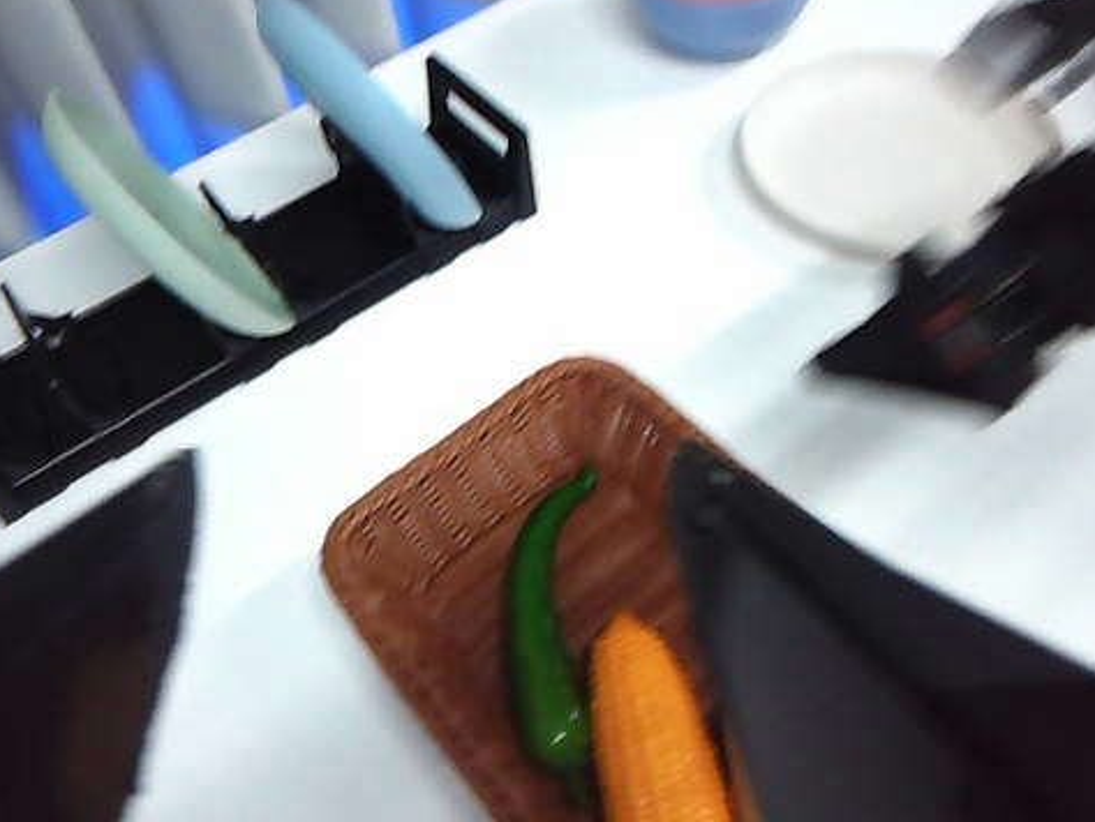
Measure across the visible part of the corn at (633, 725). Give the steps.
Physical span: about 4.7 cm
Edges: (594, 733), (699, 712)
Span in the image = sqrt((699 - 594)^2 + (733 - 712)^2) = 107 px
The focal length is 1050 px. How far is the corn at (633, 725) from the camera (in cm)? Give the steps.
Depth = focal length * physical span / span in the image = 1050 * 4.7 / 107 = 46.1 cm
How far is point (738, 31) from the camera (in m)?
0.81
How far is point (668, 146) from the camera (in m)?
0.79
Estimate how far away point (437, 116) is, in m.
0.81
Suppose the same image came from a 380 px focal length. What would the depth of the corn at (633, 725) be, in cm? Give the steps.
Depth = focal length * physical span / span in the image = 380 * 4.7 / 107 = 16.7 cm
